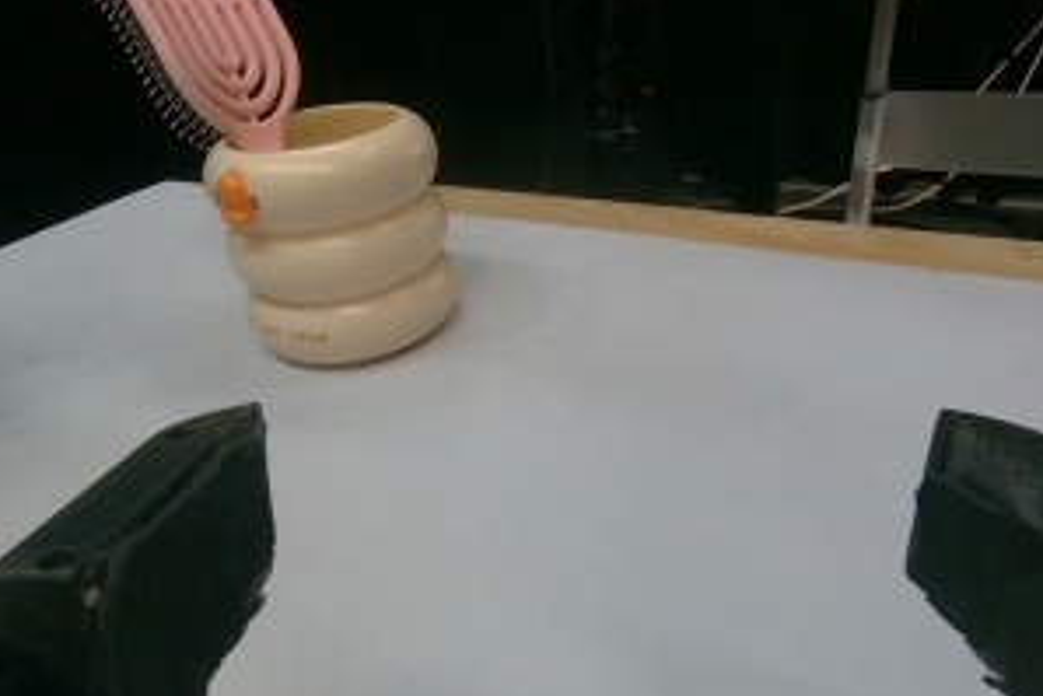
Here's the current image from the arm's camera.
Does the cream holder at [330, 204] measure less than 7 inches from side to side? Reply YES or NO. YES
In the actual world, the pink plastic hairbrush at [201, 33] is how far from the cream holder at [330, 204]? Around 0.089 meters, point to point.
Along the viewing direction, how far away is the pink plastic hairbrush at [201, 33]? I'd say 0.308 meters.
